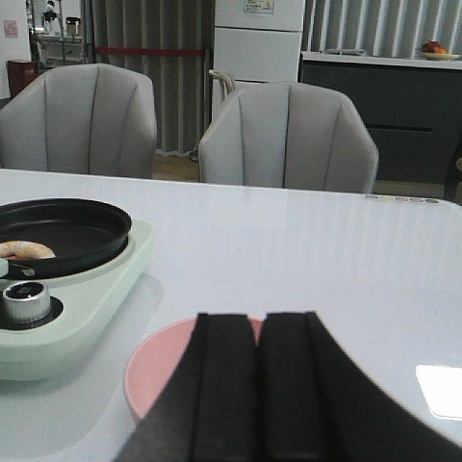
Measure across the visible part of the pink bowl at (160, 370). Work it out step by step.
Actual size ≈ 6.7 cm
Opposite edges: (129, 406), (174, 322)
Size in the image = √((174 - 129)² + (406 - 322)²) = 95 px
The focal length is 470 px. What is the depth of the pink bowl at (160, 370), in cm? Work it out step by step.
Depth = focal length × actual size / size in the image = 470 × 6.7 / 95 = 33.1 cm
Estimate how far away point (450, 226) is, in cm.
79.0
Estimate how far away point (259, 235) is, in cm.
69.7
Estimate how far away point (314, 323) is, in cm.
10.4
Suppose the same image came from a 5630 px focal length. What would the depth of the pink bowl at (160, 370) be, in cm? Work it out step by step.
Depth = focal length × actual size / size in the image = 5630 × 6.7 / 95 = 397.1 cm
